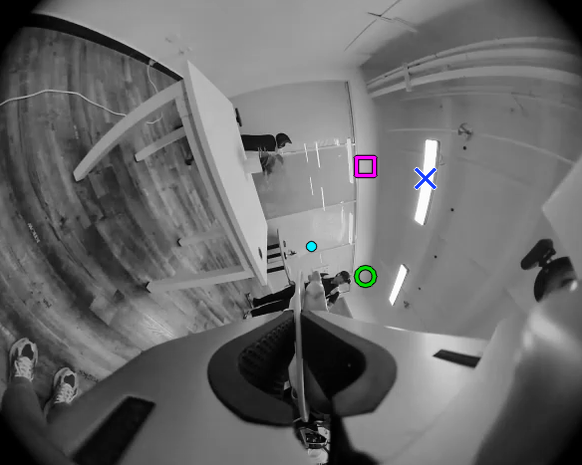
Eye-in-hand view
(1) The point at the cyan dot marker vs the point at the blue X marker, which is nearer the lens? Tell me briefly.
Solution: That's the point at the blue X marker.
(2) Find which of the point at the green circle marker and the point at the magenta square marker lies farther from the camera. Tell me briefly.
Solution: The point at the green circle marker is more distant.
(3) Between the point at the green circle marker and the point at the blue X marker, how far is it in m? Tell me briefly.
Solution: About 3.22 meters apart.
